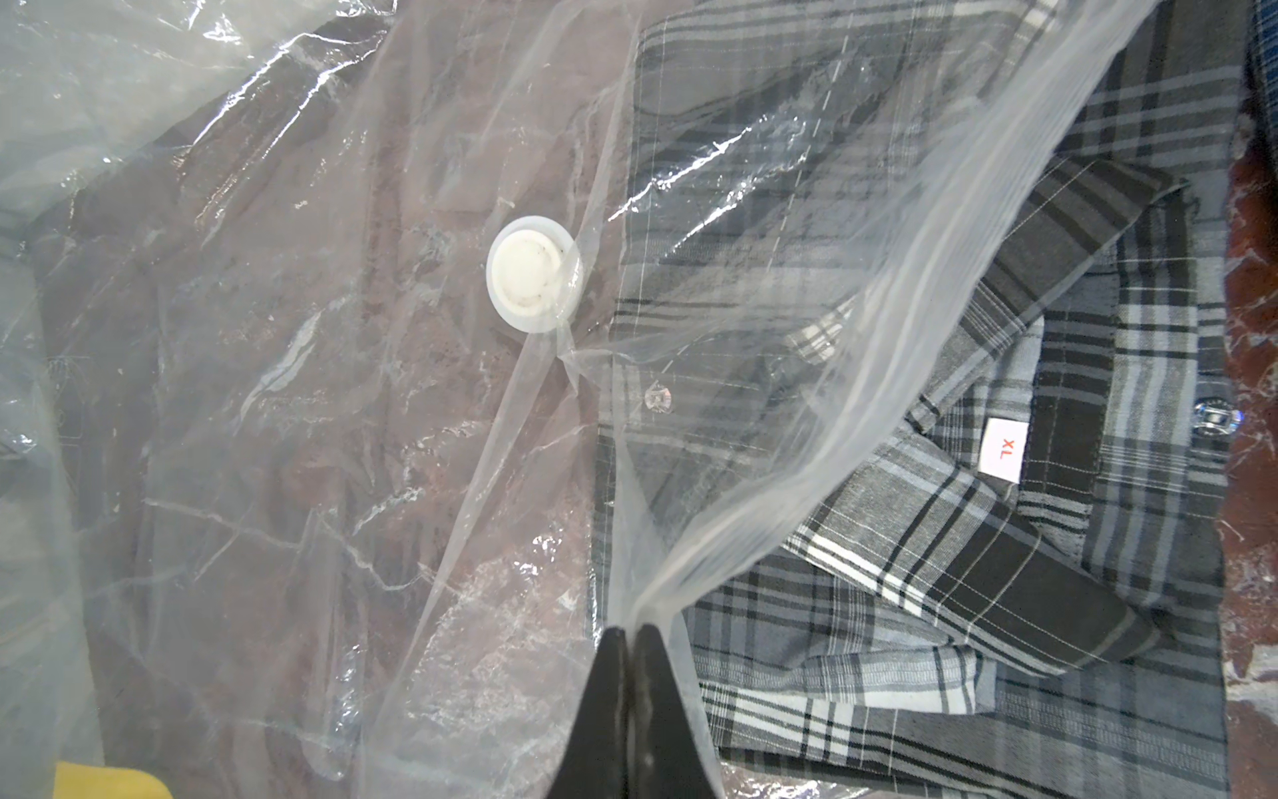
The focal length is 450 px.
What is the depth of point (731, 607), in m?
0.19
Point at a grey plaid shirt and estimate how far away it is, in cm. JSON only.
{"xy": [969, 597], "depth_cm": 17.0}
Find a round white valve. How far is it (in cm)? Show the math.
Location: (534, 262)
Edges: (530, 215), (538, 332)
Size in the image = √((538 - 530)² + (332 - 215)²) = 117 px
Physical size ≈ 5.9 cm
Distance = focal length × physical size / size in the image = 450 × 5.9 / 117 = 22.7 cm
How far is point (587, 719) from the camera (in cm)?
6.9
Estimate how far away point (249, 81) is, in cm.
30.1
